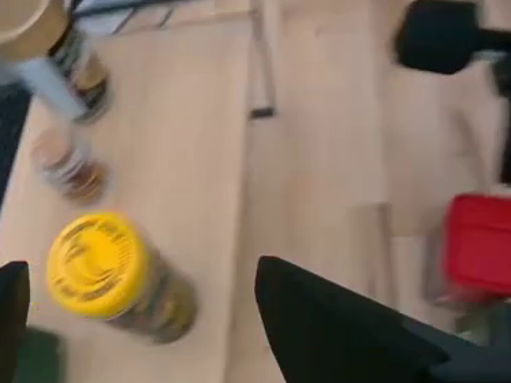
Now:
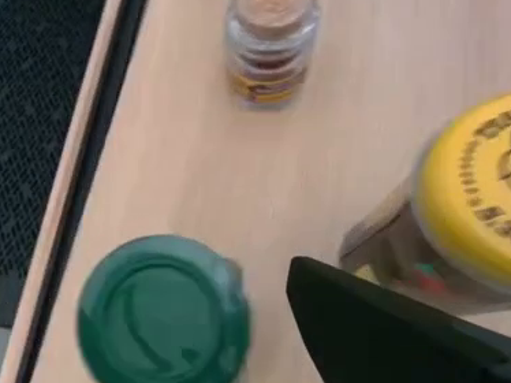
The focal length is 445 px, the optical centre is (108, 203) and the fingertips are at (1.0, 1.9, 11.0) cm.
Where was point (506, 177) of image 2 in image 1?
[65, 263]
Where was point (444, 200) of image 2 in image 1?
[46, 278]
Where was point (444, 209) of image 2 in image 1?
[48, 282]
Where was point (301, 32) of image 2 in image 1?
[71, 162]
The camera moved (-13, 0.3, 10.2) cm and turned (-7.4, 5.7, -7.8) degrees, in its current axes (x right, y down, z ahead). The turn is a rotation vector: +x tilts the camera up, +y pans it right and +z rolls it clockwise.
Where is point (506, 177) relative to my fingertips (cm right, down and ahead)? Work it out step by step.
In image 1: (65, 263)
Lens distortion: small
Corrected for the turn = (65, 263) rotated by (7.4, -5.7, 7.8) degrees = (16, 196)
Disparity in x = 16 - 506 = -490 px
Pixels from centre = 16 - 108 = -92 px
Depth = (focal length · move right - pixels from centre · move ahead) / disparity = (445 · (-13) - (-92) · 10.2) / (-490) = (-5785 - (-938.4)) / (-490) = -4846.6 / (-490) = 9.9 cm
Right of the camera ≈ 9.0 cm
Down from the camera ≈ -0.6 cm
Offset = (right, down, depth) - fingertips = (9.0, -0.6, 9.9) - (1.0, 1.9, 11.0) = (8.0, -2.5, -1.1) cm
Would closing now pinch that exact spot? no
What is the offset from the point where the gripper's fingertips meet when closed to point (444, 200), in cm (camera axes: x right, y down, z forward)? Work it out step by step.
In image 1: (46, 278)
Lens distortion: small
Corrected for the turn = (46, 278) rotated by (7.4, -5.7, 7.8) degrees = (-5, 209)
Disparity in x = -5 - 444 = -449 px
Pixels from centre = -5 - 108 = -113 px
Depth = (focal length · move right - pixels from centre · move ahead) / disparity = (445 · (-13) - (-113) · 10.2) / (-449) = (-5785 - (-1152.6)) / (-449) = -4632.4 / (-449) = 10.3 cm
Right of the camera = (x - centre x) · depth / focal length = (444 - 108) · 10.3 / 445 = 7.8 cm
Down from the camera = (y - centre y) · depth / focal length = (200 - 203) · 10.3 / 445 = -0.1 cm
Offset = (right, down, depth) - fingertips = (7.8, -0.1, 10.3) - (1.0, 1.9, 11.0) = (6.8, -2.0, -0.7) cm
Would closing now pinch that exact spot? no
